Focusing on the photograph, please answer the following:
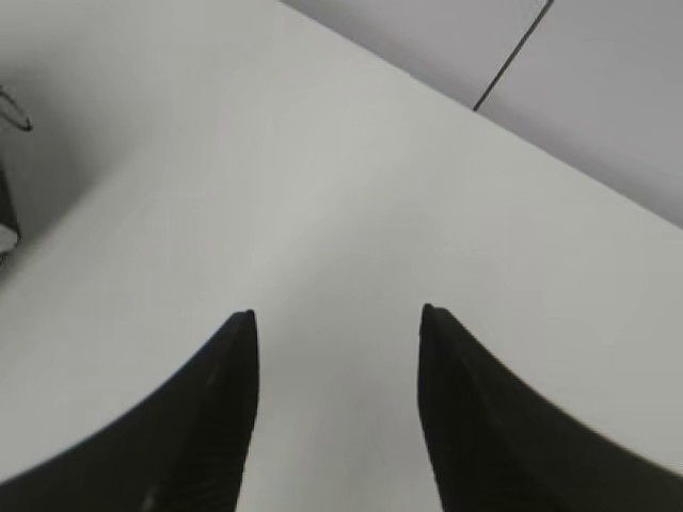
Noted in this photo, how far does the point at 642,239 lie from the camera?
46.1 cm

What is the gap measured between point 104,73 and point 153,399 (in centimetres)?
38.8

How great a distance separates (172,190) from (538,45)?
1.035 ft

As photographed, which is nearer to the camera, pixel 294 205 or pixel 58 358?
pixel 58 358

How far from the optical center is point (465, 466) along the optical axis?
87mm

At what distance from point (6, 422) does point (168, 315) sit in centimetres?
9.8

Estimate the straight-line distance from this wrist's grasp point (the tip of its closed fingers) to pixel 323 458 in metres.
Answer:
0.216

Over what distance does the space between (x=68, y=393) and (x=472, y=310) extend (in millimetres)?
264

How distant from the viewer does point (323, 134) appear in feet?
1.417

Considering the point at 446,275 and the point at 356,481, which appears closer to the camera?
the point at 356,481

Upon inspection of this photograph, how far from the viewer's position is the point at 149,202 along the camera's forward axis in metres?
0.362

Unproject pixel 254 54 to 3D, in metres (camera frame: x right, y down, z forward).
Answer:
(-0.077, -0.157, 0.456)

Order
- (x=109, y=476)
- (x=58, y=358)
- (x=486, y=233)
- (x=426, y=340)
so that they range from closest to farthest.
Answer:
(x=109, y=476) < (x=426, y=340) < (x=58, y=358) < (x=486, y=233)

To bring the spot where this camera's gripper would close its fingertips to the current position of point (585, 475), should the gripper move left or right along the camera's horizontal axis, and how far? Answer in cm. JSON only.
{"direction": "right", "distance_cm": 2.9}

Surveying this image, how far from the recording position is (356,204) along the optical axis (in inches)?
15.98

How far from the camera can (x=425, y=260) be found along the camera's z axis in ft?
1.298

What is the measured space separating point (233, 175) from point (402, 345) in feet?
0.572

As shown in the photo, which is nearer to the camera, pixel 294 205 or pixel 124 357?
pixel 124 357

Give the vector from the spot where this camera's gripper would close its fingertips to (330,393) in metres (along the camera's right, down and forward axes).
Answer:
(-0.007, 0.074, 0.208)

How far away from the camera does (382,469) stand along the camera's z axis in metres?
0.314

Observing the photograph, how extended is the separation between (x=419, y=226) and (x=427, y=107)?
13.1 cm

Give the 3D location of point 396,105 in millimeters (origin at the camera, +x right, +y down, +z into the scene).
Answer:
(47, -117, 470)

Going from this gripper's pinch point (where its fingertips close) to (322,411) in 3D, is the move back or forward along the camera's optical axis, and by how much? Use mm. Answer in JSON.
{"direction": "forward", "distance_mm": 202}

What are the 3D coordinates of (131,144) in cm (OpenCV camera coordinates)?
(-15.3, -6.6, 38.1)

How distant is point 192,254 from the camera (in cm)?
35.1

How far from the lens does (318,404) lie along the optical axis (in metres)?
0.324

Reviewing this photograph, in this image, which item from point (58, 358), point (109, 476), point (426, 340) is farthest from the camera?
point (58, 358)
